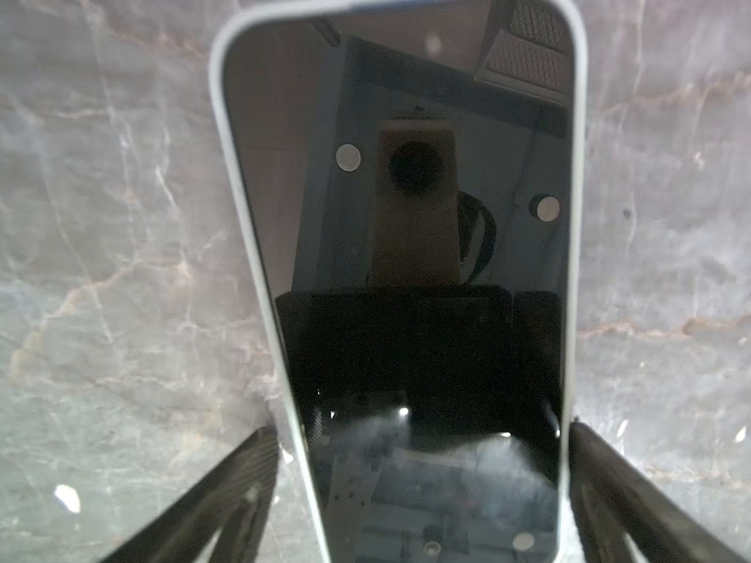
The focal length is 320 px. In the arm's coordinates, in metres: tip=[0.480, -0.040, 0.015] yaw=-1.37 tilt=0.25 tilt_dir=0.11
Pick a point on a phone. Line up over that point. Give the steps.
Phone: pixel (428, 380)
Where the gripper would land: (417, 449)
Gap right in the picture ≈ 0.002 m
Gap up in the picture ≈ 0.025 m
Picture right, in the arm's axes = (cos(yaw), sin(yaw)) = (cos(-1.37), sin(-1.37)) = (0.199, -0.980)
Picture up, in the arm's axes = (-sin(yaw), cos(yaw)) = (0.980, 0.199)
Move = gap right * picture right + gap up * picture up = 0.002 * (0.199, -0.980) + 0.025 * (0.980, 0.199) = (0.025, 0.003) m
Goal = tip + move = (0.480, -0.040) + (0.025, 0.003) = (0.505, -0.037) m
Distance to move = sqrt(0.025^2 + 0.003^2) = 0.025 m
Lined up before the move (within 0.02 m)? 0.025 >= 0.02, so no
